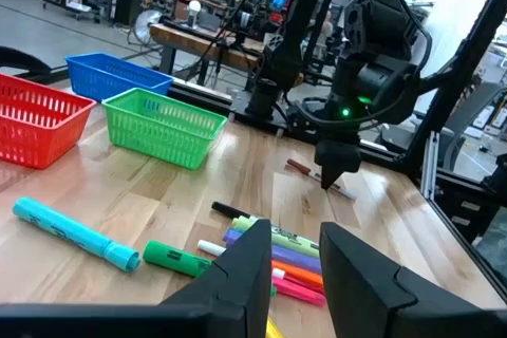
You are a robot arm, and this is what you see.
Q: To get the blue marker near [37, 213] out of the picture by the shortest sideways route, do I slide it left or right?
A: left
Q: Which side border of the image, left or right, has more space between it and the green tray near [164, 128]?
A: right
